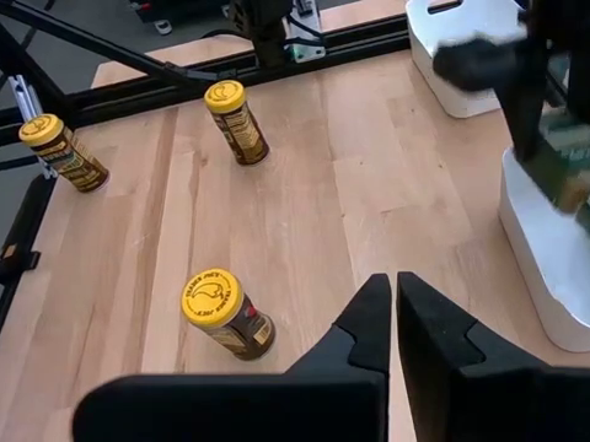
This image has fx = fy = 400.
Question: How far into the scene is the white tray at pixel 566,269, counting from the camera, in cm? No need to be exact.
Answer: 40 centimeters.

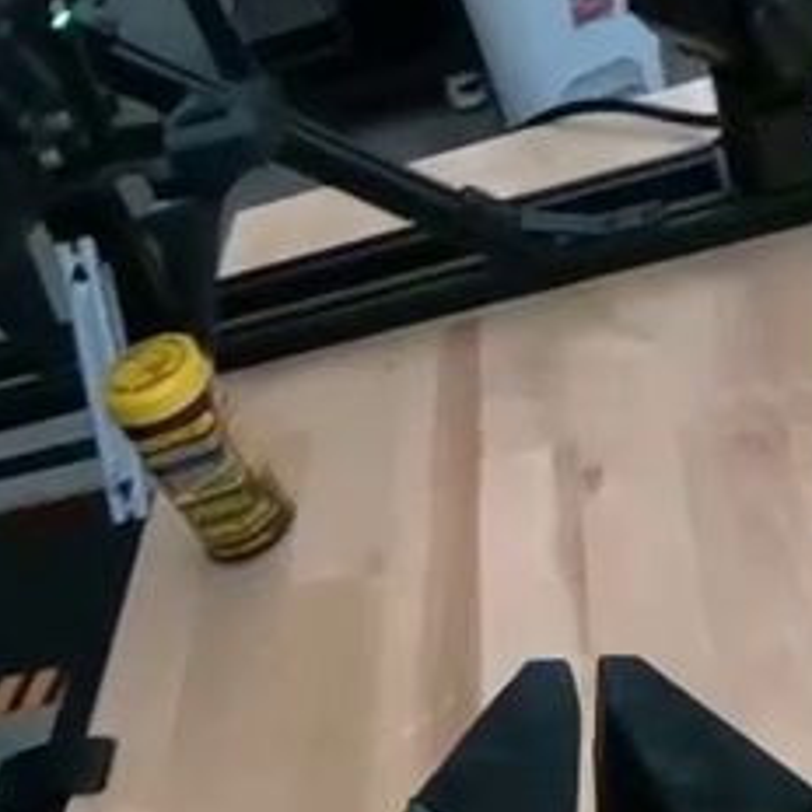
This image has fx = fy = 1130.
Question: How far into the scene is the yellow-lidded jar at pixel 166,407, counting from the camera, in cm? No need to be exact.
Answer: 48 centimeters.

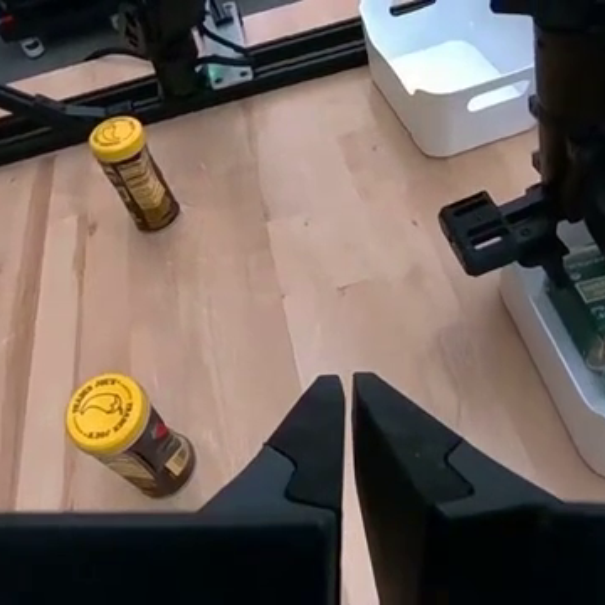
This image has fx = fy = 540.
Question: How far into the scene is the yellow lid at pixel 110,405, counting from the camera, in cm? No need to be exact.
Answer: 32 centimeters.

